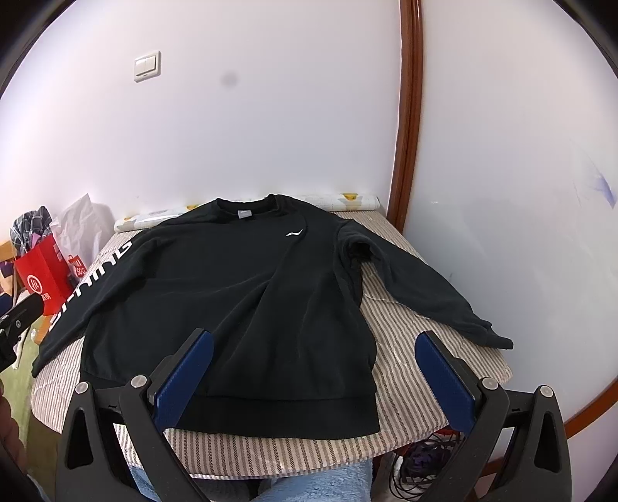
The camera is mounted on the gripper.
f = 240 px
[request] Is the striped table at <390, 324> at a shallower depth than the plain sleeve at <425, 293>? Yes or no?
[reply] Yes.
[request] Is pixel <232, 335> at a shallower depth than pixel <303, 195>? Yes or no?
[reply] Yes.
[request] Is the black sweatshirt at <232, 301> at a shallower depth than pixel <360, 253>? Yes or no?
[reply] Yes.
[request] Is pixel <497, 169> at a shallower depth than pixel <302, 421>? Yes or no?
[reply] No.
